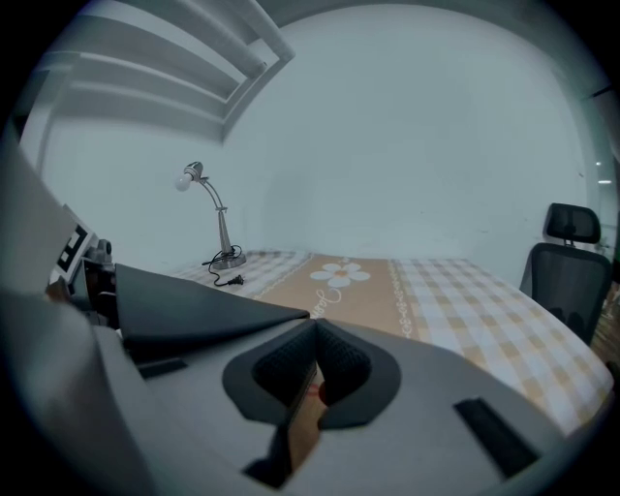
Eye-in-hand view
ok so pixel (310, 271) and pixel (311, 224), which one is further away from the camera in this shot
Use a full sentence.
Of the pair pixel (310, 271) and pixel (311, 224), the one farther out is pixel (311, 224).
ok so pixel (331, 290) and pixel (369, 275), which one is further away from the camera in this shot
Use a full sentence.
Of the pair pixel (331, 290) and pixel (369, 275), the one farther out is pixel (369, 275).
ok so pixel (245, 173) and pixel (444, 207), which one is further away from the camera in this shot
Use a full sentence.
Of the pair pixel (245, 173) and pixel (444, 207), the one farther out is pixel (245, 173).
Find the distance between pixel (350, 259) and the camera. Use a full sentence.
The distance between the lens and pixel (350, 259) is 22.2 inches.
